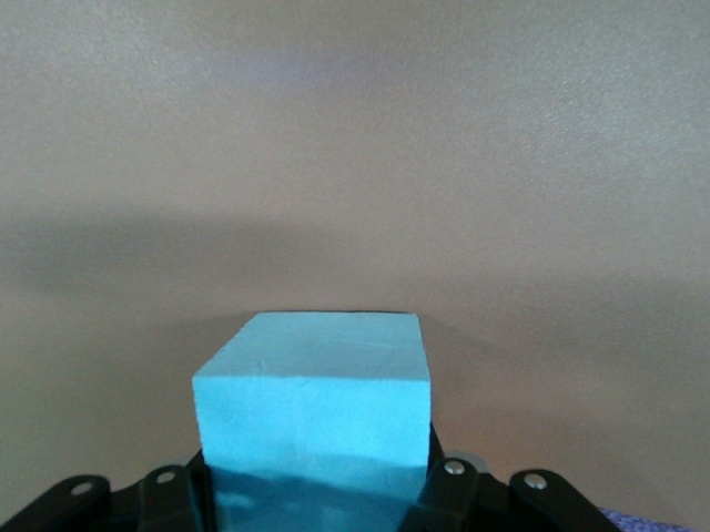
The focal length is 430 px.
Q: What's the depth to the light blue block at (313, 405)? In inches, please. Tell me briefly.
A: The estimated depth of the light blue block at (313, 405) from the camera is 4.3 inches.
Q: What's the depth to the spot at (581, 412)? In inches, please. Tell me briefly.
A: The estimated depth of the spot at (581, 412) from the camera is 6.8 inches.
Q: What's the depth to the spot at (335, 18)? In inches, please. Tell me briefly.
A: The estimated depth of the spot at (335, 18) from the camera is 5.8 inches.
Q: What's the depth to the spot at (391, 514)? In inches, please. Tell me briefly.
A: The estimated depth of the spot at (391, 514) from the camera is 4.5 inches.
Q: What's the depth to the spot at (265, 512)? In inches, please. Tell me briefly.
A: The estimated depth of the spot at (265, 512) from the camera is 4.6 inches.
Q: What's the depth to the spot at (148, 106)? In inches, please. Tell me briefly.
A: The estimated depth of the spot at (148, 106) from the camera is 6.3 inches.
